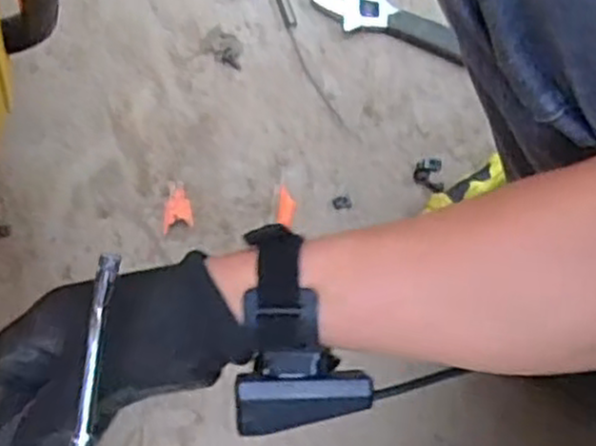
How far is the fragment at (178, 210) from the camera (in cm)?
68.4
